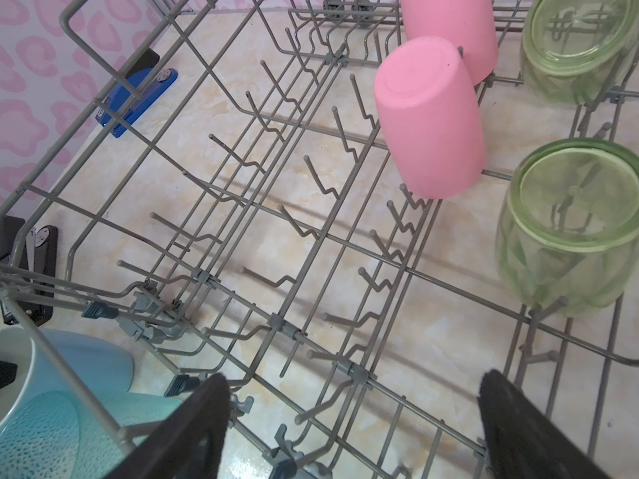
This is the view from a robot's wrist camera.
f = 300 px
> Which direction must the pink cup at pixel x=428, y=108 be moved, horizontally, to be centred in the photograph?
left
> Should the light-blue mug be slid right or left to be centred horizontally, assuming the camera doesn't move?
right
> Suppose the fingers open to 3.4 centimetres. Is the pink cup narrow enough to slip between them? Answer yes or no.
No
